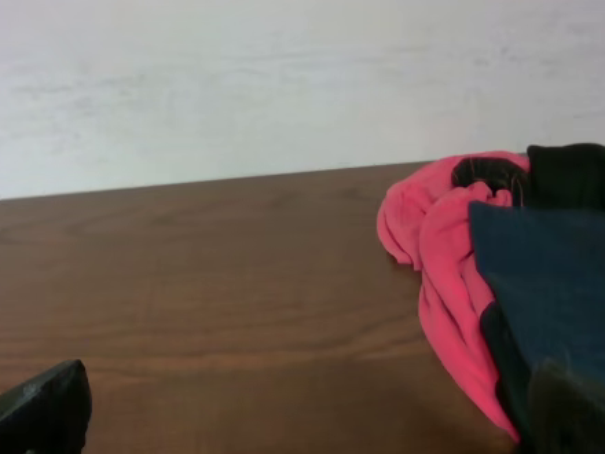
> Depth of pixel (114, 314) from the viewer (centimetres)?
Its depth is about 38.5 cm.
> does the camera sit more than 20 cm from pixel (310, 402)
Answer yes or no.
yes
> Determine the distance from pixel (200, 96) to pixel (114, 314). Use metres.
Around 0.303 m, point to point.
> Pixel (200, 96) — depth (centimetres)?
56.7 cm from the camera.
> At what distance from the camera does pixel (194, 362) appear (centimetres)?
About 33.0 cm from the camera.
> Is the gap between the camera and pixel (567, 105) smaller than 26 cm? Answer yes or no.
no
